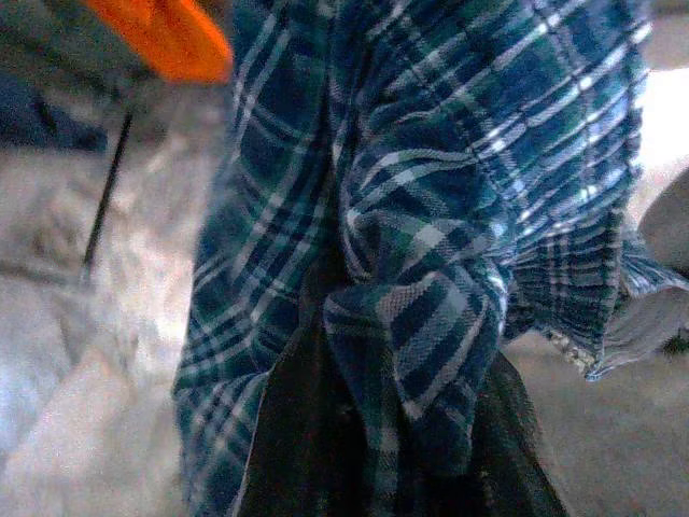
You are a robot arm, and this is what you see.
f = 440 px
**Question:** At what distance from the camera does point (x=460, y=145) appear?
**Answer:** 3.0 in

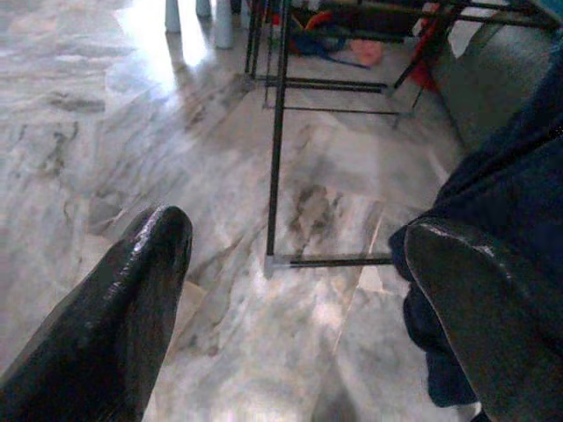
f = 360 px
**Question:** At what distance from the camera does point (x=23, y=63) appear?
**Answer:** 47.2 in

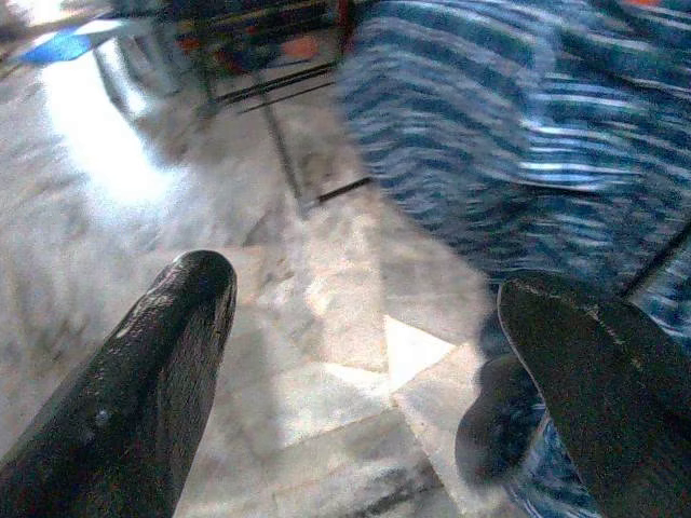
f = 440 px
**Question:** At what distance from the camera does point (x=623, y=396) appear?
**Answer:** 2.6 in

